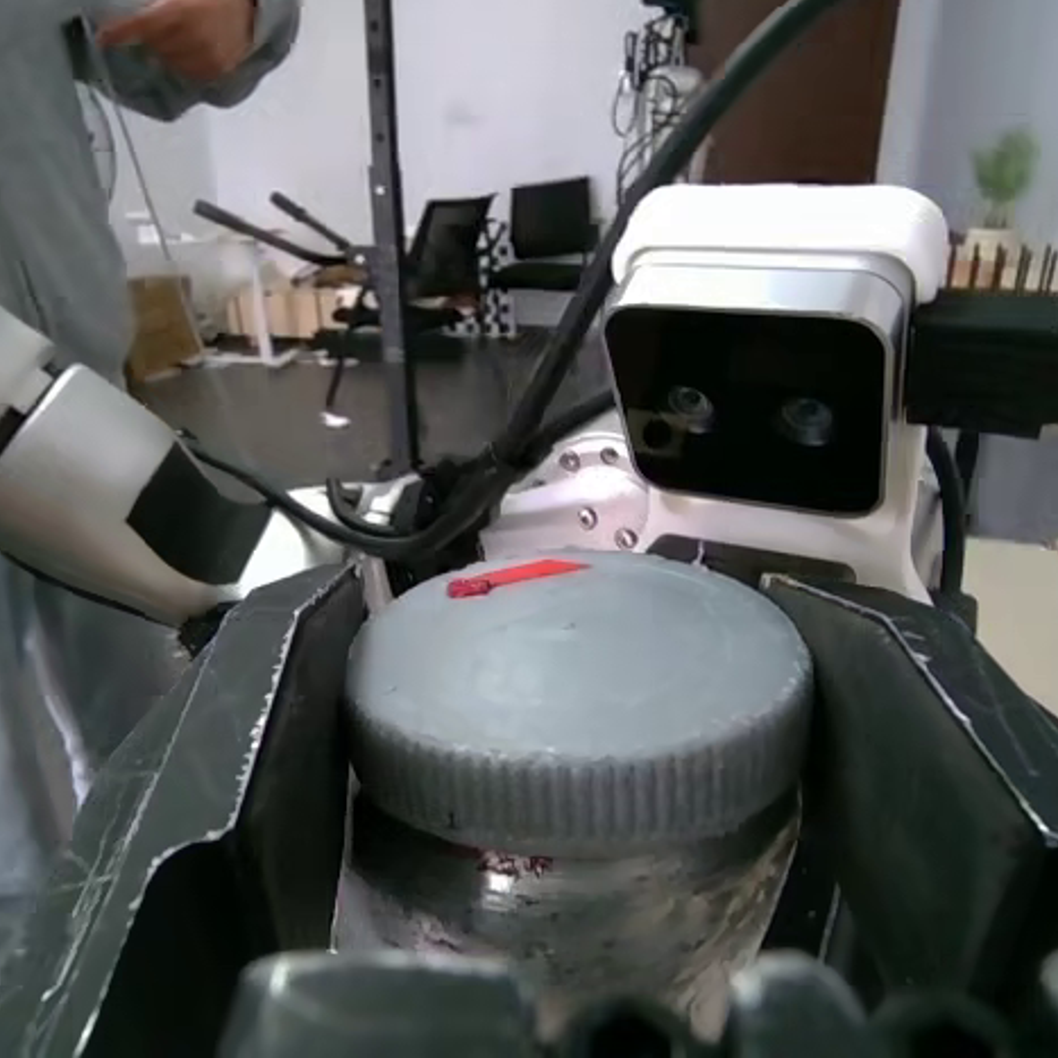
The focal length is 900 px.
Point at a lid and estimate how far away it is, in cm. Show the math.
Pixel: (615, 701)
Edge pixels: (347, 702), (809, 702)
Span in pixels = 809 − 347 = 462 px
Real span ≈ 4.1 cm
Distance from the camera = focal length × real span ÷ span in pixels = 900 × 4.1 ÷ 462 = 8.0 cm
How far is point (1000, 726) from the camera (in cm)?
6.5
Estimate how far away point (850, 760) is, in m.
0.079
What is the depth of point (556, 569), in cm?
11.2
